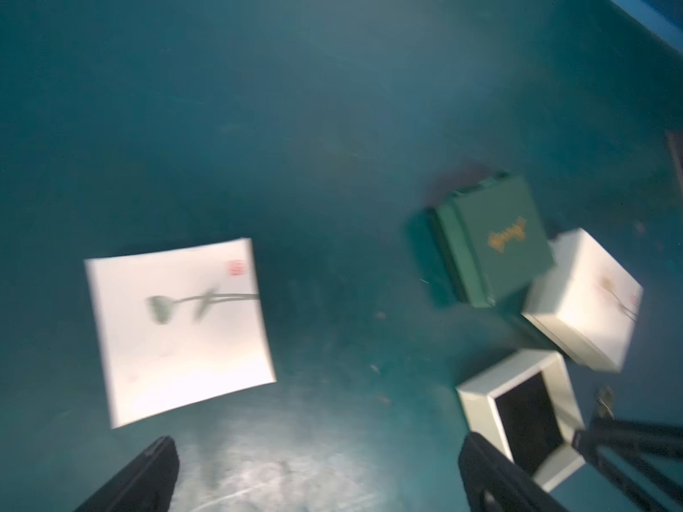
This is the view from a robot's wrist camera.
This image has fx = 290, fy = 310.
how to center the jaws on the dark green jewellery box at (x=495, y=248)? left or right, up or down, how much
[1] left: 140 millimeters / up: 1 millimeter
[2] right: 140 millimeters / up: 1 millimeter
[2] right: 140 millimeters / up: 1 millimeter
Should the TCP slide left or right to align with the small white box at (x=583, y=299)?
[1] right
[2] left
[1] right
300 millimeters forward along the gripper axis — would that still leave it short of the small white box at (x=583, y=299)?
[1] Yes
[2] No
[2] No
